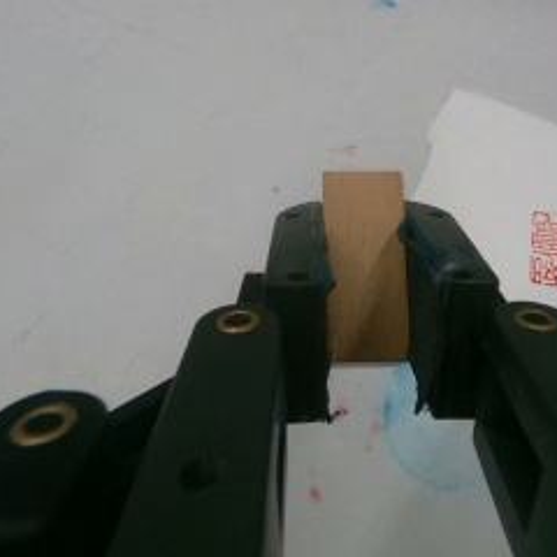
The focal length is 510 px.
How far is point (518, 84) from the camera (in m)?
0.232
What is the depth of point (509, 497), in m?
0.072
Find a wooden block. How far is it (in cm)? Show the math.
Position in the image: (363, 193)
Opposite edges: (362, 173), (369, 361)
Size in the image = √((369 - 362)² + (361 - 173)²) = 188 px
Actual size ≈ 3.8 cm
Distance from the camera = focal length × actual size / size in the image = 510 × 3.8 / 188 = 10.3 cm
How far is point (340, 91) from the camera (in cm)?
24.0
